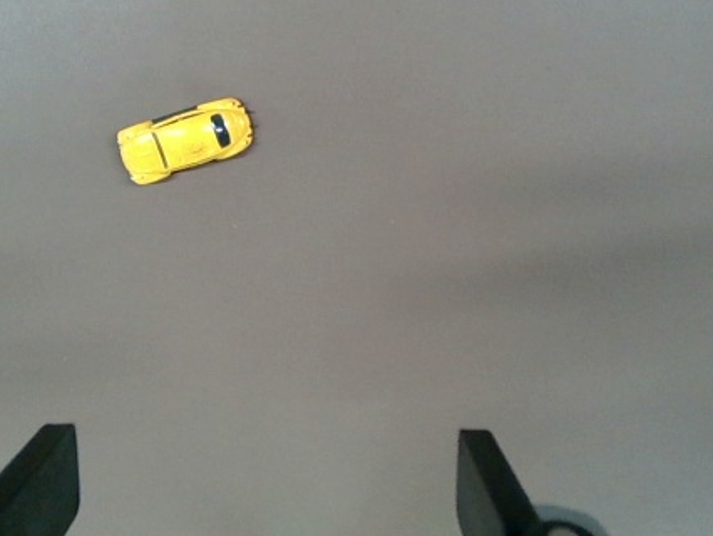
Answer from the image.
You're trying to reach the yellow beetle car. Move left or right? left
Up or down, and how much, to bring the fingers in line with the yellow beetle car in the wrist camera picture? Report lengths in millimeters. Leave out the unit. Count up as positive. +68
